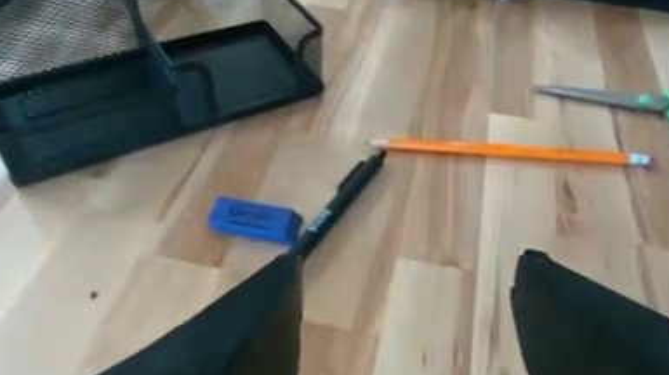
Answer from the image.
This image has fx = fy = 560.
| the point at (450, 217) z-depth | 31.9 cm |
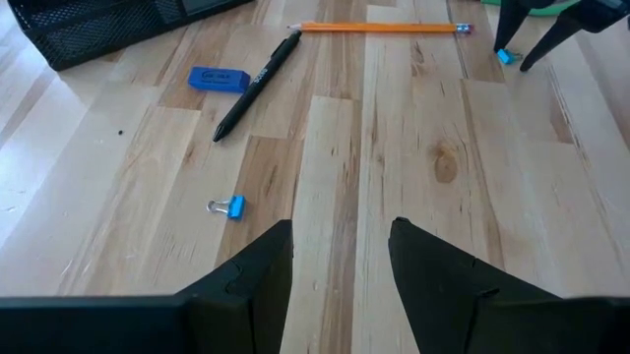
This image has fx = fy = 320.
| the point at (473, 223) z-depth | 21.7 cm |
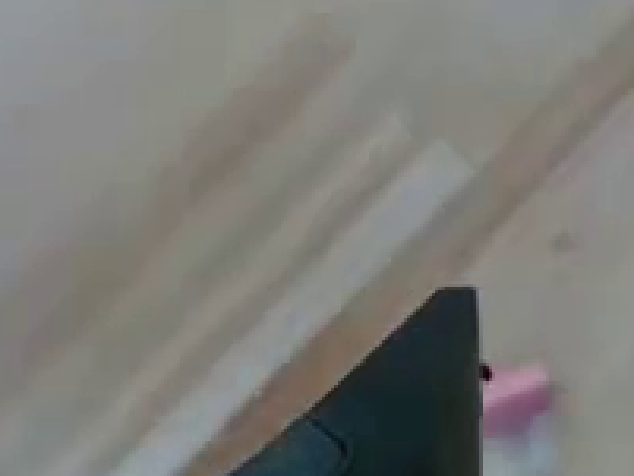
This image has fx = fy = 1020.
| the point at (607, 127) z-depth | 17.6 cm |
